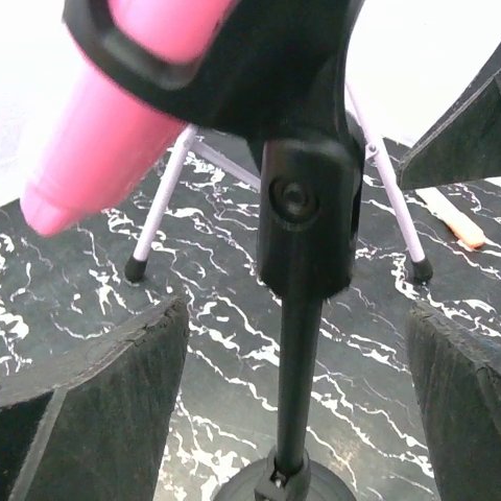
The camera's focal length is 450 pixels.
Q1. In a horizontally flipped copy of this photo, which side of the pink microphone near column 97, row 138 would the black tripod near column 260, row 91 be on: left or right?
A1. left

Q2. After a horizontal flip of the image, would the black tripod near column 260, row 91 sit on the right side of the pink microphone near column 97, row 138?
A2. no

